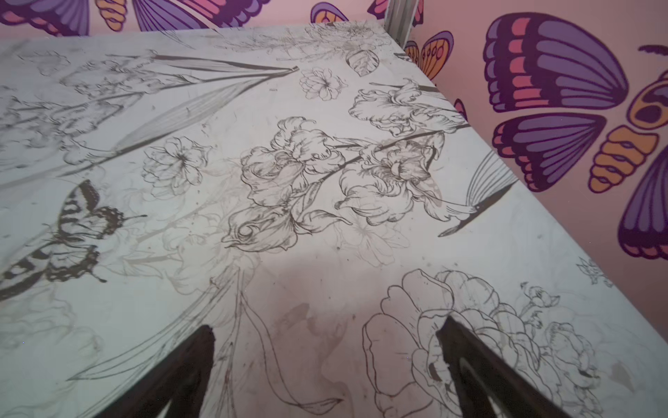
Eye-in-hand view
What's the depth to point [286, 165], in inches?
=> It's roughly 8.2 inches from the lens.
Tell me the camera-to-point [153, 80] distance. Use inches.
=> It's about 10.3 inches away.
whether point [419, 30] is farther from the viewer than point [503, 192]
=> Yes
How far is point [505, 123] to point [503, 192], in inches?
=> About 4.5 inches, straight-line.
